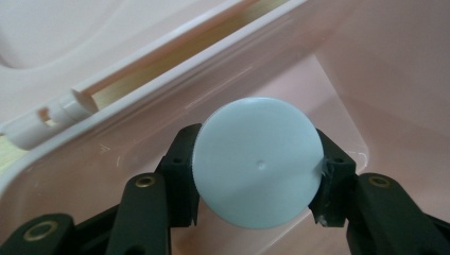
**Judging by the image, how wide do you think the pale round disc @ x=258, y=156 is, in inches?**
1.7 in

